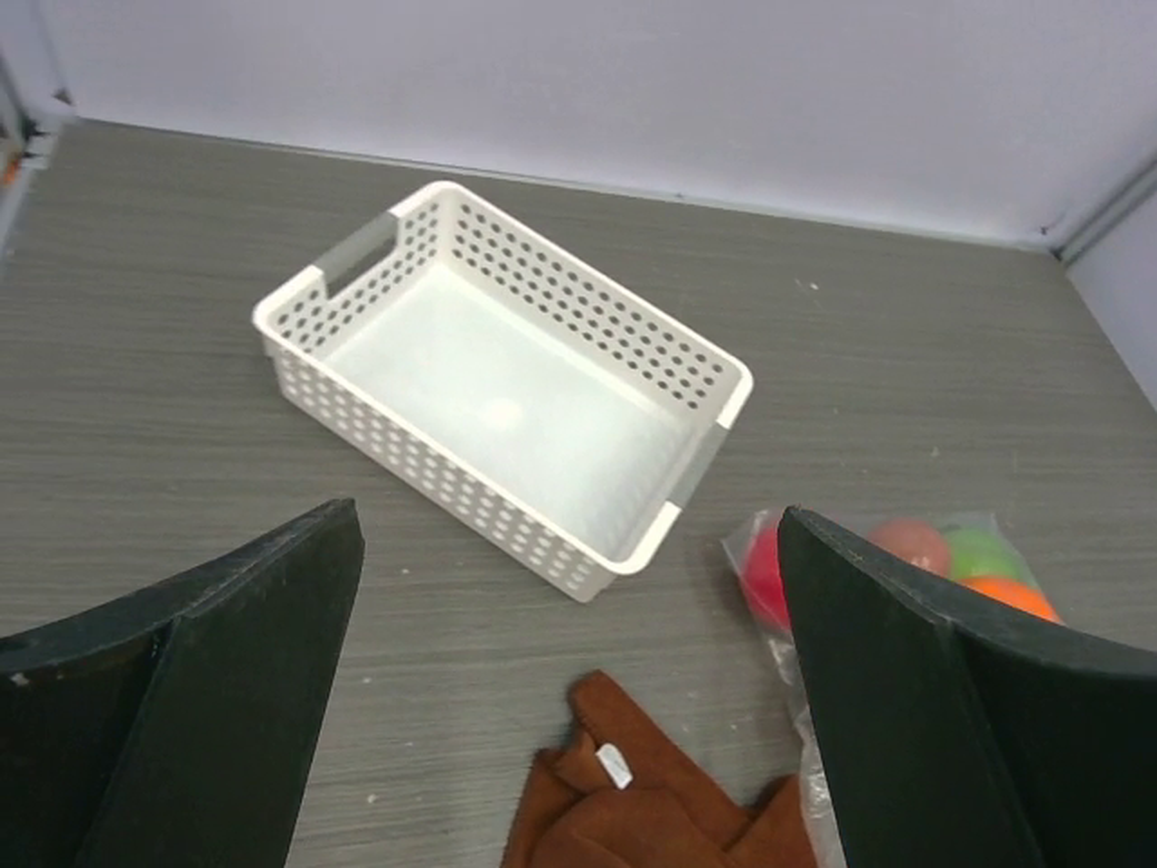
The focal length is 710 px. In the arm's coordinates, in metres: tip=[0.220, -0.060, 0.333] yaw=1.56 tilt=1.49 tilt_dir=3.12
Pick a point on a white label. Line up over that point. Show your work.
White label: pixel (608, 754)
Where the gripper would land: (434, 776)
Offset right in the picture ≈ 0.099 m
Offset up in the picture ≈ 0.014 m
Picture right, in the arm's axes = (cos(yaw), sin(yaw)) = (cos(1.56), sin(1.56)) = (0.011, 1.000)
Picture up, in the arm's axes = (-sin(yaw), cos(yaw)) = (-1.000, 0.011)
Move = offset right × picture right + offset up × picture up = 0.099 × (0.011, 1.000) + 0.014 × (-1.000, 0.011) = (-0.013, 0.099) m
New position = tip + move = (0.220, -0.060) + (-0.013, 0.099) = (0.207, 0.039) m
Distance to move = √((-0.013)² + 0.099²) = 0.100 m
Lined up to begin with (within 0.02 m)? 0.100 ≥ 0.02, so no
